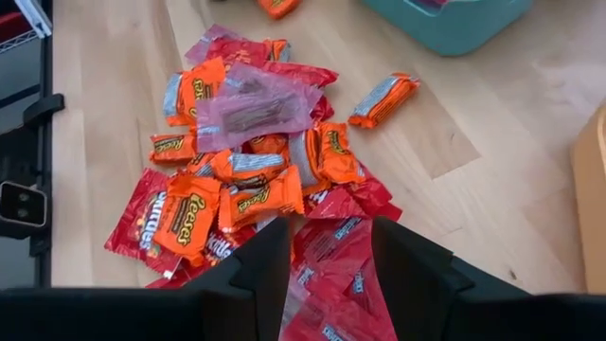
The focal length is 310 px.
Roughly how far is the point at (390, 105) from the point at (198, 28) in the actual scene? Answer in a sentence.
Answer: The distance is about 28.5cm.
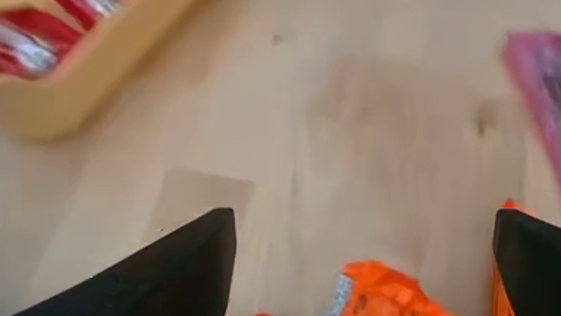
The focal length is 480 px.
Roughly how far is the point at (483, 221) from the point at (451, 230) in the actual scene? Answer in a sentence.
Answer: The distance is about 1.8cm.
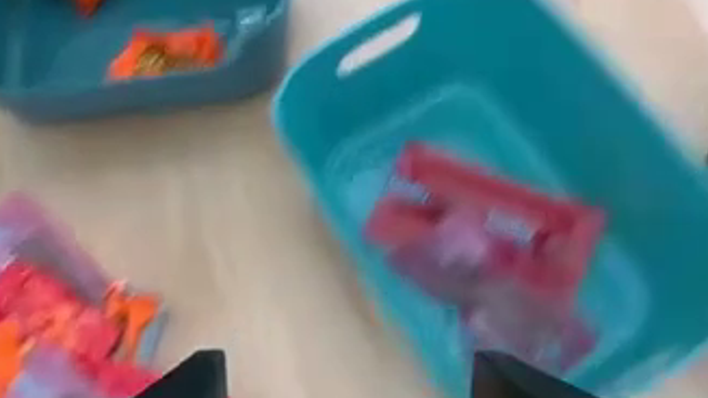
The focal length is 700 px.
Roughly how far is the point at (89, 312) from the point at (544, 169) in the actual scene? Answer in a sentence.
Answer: The distance is about 25.6cm.
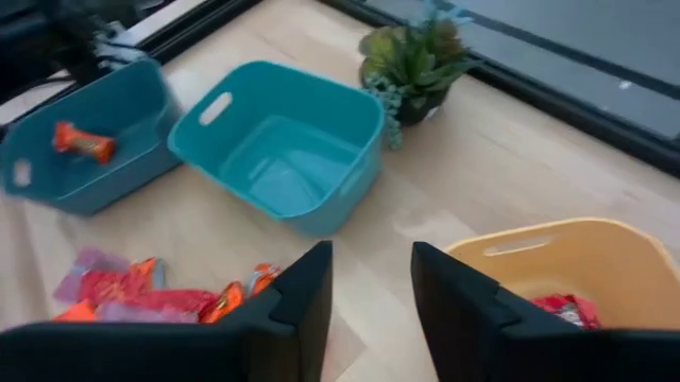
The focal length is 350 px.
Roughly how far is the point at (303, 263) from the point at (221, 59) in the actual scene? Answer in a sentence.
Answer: The distance is about 55.8cm.
